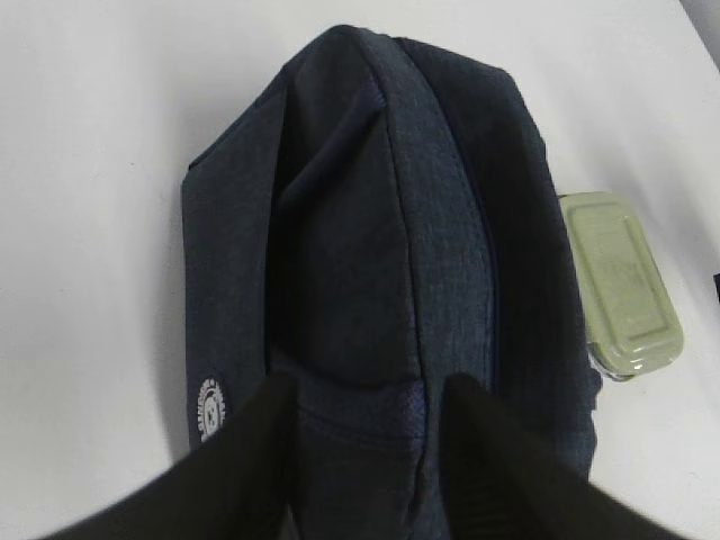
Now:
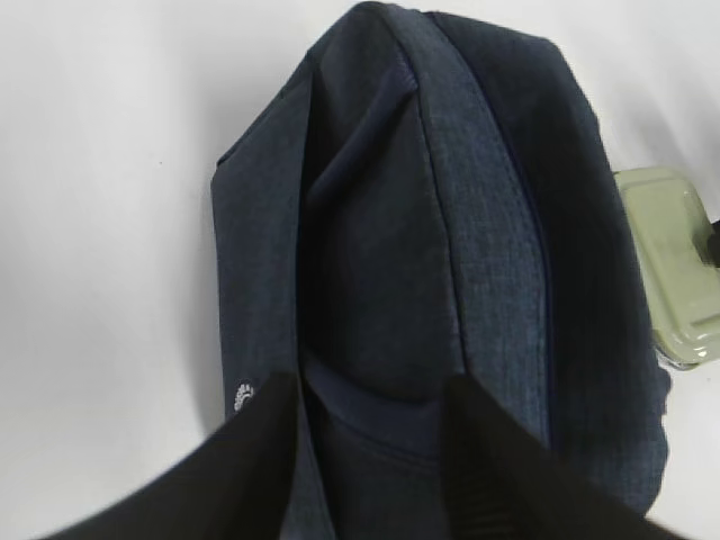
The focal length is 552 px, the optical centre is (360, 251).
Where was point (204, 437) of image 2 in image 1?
[164, 433]
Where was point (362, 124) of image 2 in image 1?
[334, 136]
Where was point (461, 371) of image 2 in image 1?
[415, 360]
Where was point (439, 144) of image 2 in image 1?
[403, 158]
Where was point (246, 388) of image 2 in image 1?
[211, 383]
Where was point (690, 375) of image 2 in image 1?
[626, 386]
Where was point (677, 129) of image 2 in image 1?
[623, 159]
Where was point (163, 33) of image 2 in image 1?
[140, 38]
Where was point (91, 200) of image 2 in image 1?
[61, 197]
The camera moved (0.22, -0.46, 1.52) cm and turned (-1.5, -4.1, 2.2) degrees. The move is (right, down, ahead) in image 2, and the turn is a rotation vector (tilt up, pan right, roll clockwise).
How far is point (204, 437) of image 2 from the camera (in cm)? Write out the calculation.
Match in image 1: (164, 433)
Lens distortion: small
Corrected for the turn = (164, 433) rotated by (1.5, 4.1, -2.2) degrees = (215, 420)
Disparity in y = 420 − 437 = -17 px
Pixels from centre = 420 − 251 = 169 px
Depth = (focal length × move down − pixels from centre × move ahead) / disparity = (552 × (-0.46) − 169 × 1.52) / (-17) = (-253.92 − 256.88) / (-17) = -510.8 / (-17) = 30.0 cm
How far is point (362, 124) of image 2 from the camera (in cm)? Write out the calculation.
Match in image 1: (334, 136)
Lens distortion: small
Corrected for the turn = (334, 136) rotated by (1.5, 4.1, -2.2) degrees = (369, 121)
Disparity in x = 369 − 362 = 7 px, too small to triangulate
Depth ≈ 18.9 cm
